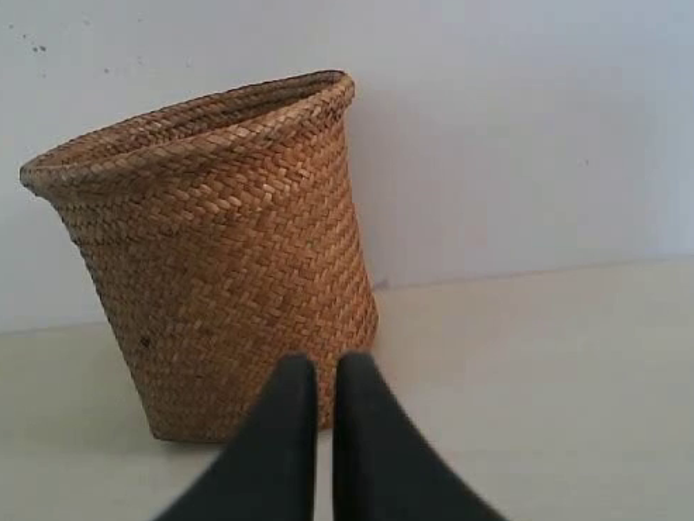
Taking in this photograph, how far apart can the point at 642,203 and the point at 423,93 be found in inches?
8.22

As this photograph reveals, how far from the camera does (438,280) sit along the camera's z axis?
689 mm

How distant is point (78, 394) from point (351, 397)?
2.146 feet

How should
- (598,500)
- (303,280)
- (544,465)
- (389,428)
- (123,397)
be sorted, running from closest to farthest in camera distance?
(389,428) → (598,500) → (544,465) → (303,280) → (123,397)

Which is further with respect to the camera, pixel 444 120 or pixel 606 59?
pixel 444 120

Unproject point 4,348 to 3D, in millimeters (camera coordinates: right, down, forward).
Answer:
(-420, 108, 854)

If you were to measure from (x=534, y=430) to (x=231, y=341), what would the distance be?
21.0 cm

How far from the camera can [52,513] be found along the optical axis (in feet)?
1.723

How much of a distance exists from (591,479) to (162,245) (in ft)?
0.974

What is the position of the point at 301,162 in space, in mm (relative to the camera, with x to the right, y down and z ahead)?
(-30, -66, 462)

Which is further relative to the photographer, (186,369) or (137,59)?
(137,59)

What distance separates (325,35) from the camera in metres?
0.602

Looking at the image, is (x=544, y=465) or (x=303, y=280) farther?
(x=303, y=280)

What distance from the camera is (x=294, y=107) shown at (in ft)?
1.436

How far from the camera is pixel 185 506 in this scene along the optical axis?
0.239 ft

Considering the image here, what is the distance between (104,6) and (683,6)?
501mm

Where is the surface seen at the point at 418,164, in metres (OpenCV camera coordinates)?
(0.066, -0.089, 0.636)

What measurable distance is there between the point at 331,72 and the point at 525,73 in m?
0.161

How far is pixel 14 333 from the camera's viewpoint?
0.893 m

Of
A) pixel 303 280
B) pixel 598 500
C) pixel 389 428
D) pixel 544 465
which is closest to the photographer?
pixel 389 428

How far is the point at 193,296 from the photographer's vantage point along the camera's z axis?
1.532ft

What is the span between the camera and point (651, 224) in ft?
1.993

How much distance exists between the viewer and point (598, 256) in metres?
0.634
